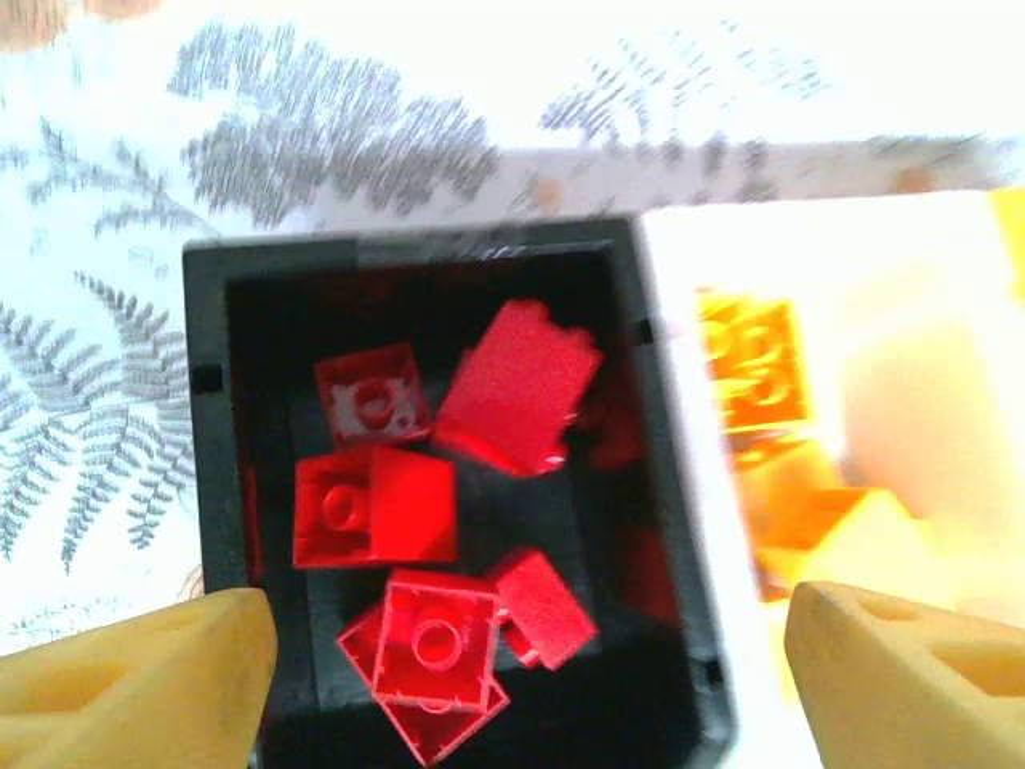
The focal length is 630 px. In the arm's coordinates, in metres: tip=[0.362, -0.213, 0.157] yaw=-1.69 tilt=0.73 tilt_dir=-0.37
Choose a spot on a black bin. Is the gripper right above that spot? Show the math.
Black bin: pixel (209, 401)
Spot straight below the gripper: (461, 581)
Offset right in the picture ≈ -0.064 m
Offset up in the picture ≈ 0.043 m
Picture right, in the arm's axes = (cos(yaw), sin(yaw)) = (cos(-1.69), sin(-1.69)) = (-0.119, -0.993)
Picture up, in the arm's axes = (-sin(yaw), cos(yaw)) = (0.993, -0.119)
Move = offset right × picture right + offset up × picture up = -0.064 × (-0.119, -0.993) + 0.043 × (0.993, -0.119) = (0.050, 0.058) m
Target = tip + move = (0.362, -0.213) + (0.050, 0.058) = (0.412, -0.155) m
Length of the move = √(0.050² + 0.058²) = 0.077 m
Lined up (within 0.02 m)? 0.077 ≥ 0.02, so no
